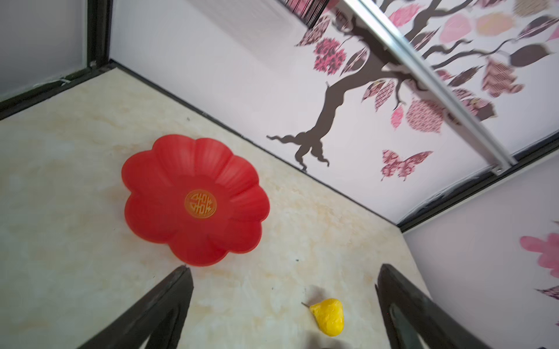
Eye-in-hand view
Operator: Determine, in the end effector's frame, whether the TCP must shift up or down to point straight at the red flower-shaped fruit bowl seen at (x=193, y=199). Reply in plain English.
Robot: To aim directly at the red flower-shaped fruit bowl seen at (x=193, y=199), the end effector must shift, in its own frame, down.
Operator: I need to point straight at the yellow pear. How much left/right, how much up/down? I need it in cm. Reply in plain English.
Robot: Aligning the claw with the yellow pear in the tool frame takes 8.3 cm right and 29.3 cm down.
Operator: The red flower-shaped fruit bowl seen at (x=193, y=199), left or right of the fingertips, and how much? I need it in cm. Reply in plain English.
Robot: Measured left/right from the fingertips, the red flower-shaped fruit bowl sits 17.3 cm left.
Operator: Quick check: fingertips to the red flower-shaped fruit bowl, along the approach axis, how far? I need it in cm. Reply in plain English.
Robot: The red flower-shaped fruit bowl lies ahead of the gripper tips, along the gripper axis, by 25.3 cm.
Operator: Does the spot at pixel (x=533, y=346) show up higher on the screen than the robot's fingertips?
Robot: No.
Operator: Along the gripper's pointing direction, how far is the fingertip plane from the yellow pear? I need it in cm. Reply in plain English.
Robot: The gripper's remaining advance to be level with the yellow pear is 13.7 cm.
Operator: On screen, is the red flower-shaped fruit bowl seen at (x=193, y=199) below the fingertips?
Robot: No.
